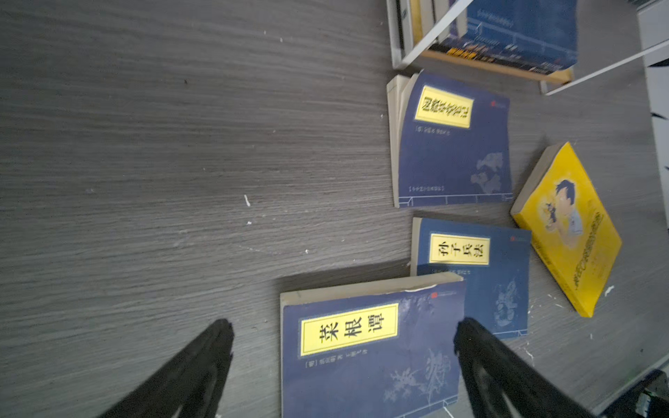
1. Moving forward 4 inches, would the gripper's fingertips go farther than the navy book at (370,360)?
yes
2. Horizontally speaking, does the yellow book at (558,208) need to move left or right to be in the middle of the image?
left
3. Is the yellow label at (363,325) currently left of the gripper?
no
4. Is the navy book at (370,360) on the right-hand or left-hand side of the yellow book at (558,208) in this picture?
left
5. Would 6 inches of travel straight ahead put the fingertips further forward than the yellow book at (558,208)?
no
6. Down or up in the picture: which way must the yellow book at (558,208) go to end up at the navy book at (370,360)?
down
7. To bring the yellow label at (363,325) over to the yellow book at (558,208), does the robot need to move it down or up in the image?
up
